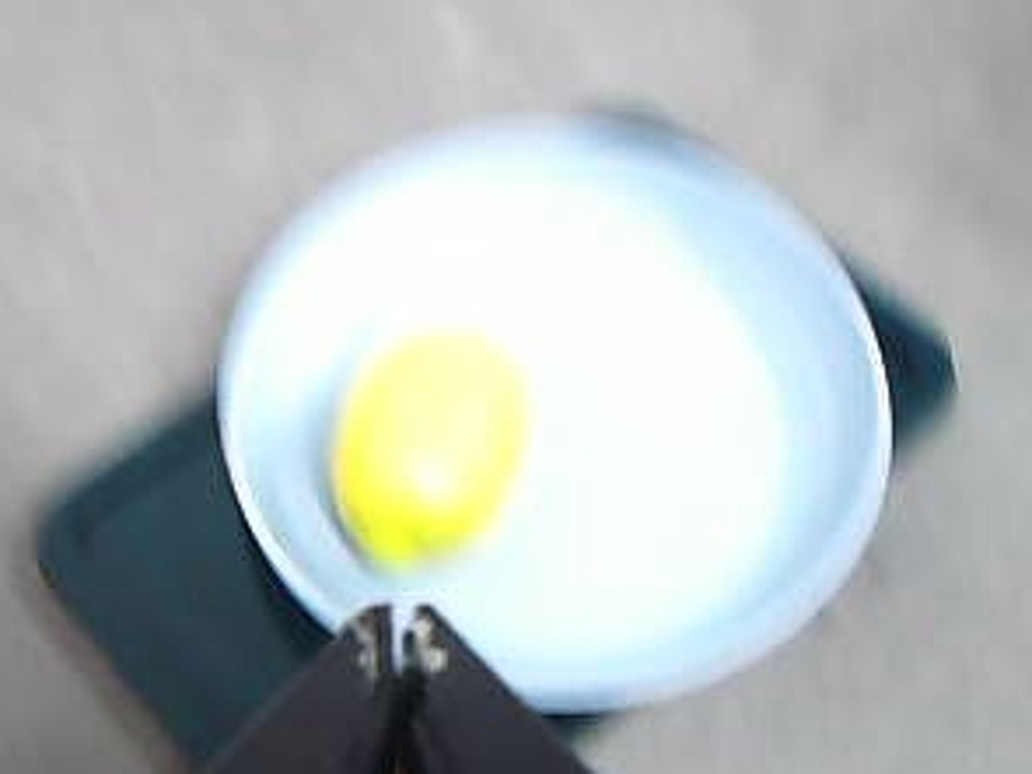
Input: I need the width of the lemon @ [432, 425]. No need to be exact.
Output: About 2 inches
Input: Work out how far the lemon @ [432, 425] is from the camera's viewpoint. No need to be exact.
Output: About 18 inches
